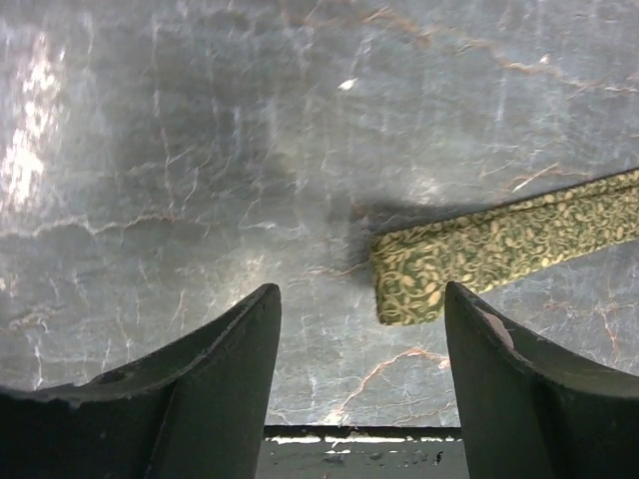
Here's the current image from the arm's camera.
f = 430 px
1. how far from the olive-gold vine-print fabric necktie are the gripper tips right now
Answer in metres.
0.080
